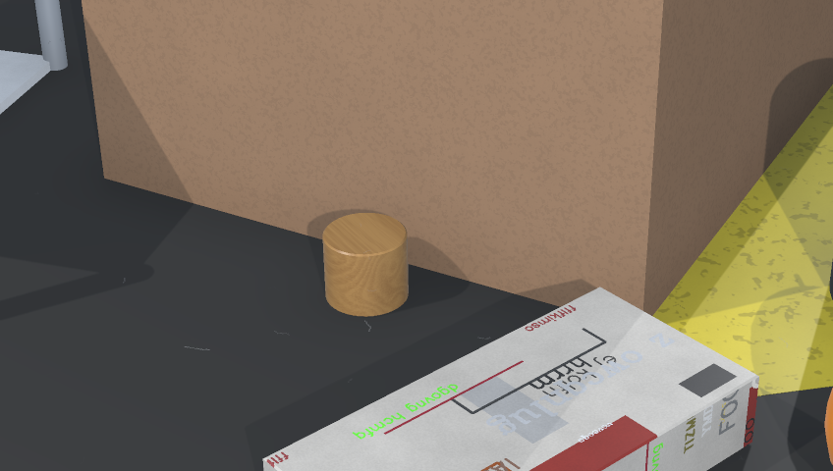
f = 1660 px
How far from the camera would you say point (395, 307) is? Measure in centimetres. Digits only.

74.9

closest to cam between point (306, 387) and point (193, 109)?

point (306, 387)

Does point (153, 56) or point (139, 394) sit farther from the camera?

point (153, 56)

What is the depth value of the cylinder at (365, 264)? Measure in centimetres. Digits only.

73.1

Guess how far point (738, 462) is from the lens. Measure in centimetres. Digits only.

65.3

